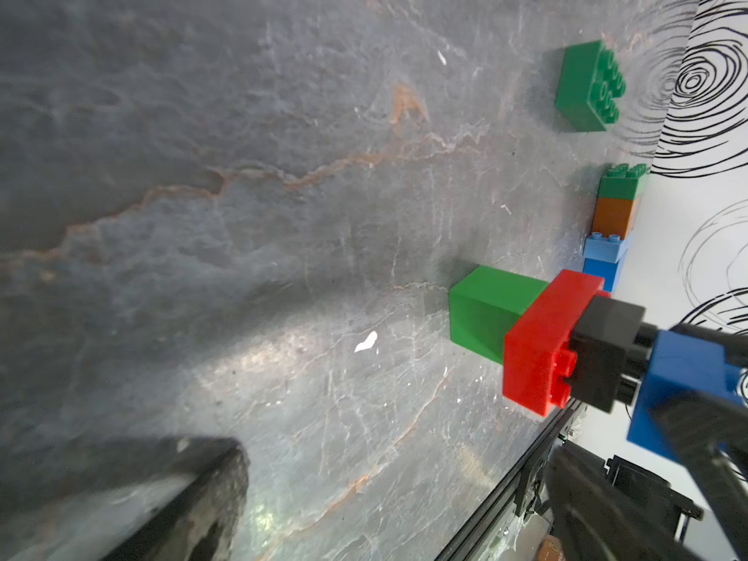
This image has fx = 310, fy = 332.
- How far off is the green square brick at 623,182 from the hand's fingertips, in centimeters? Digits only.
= 34.4
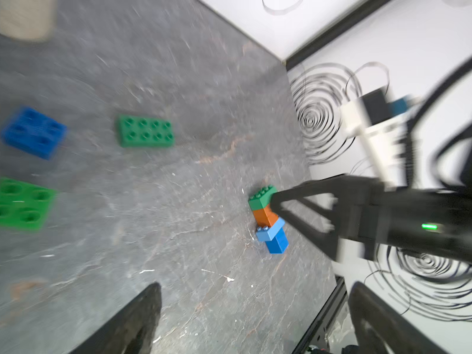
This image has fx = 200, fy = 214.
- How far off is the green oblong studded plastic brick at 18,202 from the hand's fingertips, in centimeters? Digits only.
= 19.1
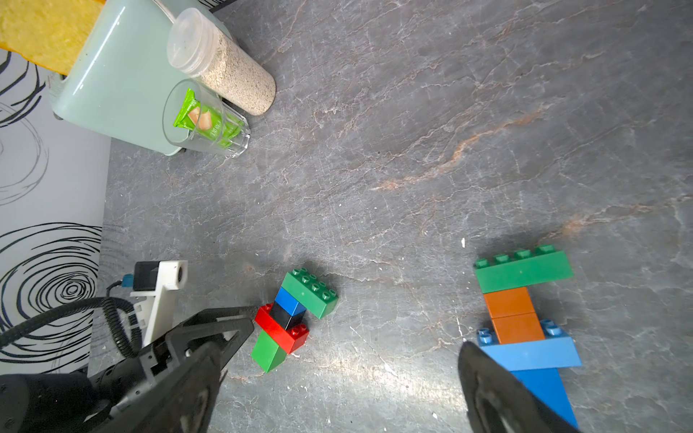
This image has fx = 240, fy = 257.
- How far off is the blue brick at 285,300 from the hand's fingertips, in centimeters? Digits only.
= 21.7
